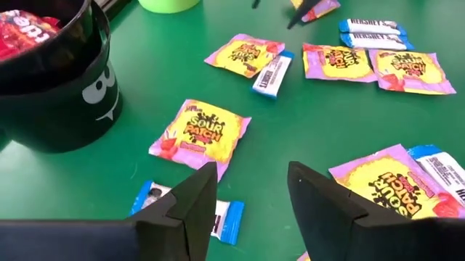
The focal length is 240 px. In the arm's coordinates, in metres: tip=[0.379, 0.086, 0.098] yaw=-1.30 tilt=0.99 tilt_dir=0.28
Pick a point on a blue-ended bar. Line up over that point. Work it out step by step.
Blue-ended bar: at (231, 222)
Going straight down, the gripper lands at: (250, 231)
Offset right in the image ≈ -0.015 m
Offset up in the image ≈ 0.006 m
Image right, in the arm's axes = (cos(yaw), sin(yaw)) = (cos(-1.30), sin(-1.30)) = (0.267, -0.964)
Image up, in the arm's axes = (-sin(yaw), cos(yaw)) = (0.964, 0.267)
Move = offset right × image right + offset up × image up = -0.015 × (0.267, -0.964) + 0.006 × (0.964, 0.267) = (0.002, 0.016) m
New position = tip + move = (0.379, 0.086) + (0.002, 0.016) = (0.381, 0.102) m
Length of the move = √(0.002² + 0.016²) = 0.016 m
Lined up to begin with (within 0.02 m)? 0.016 < 0.02, so yes
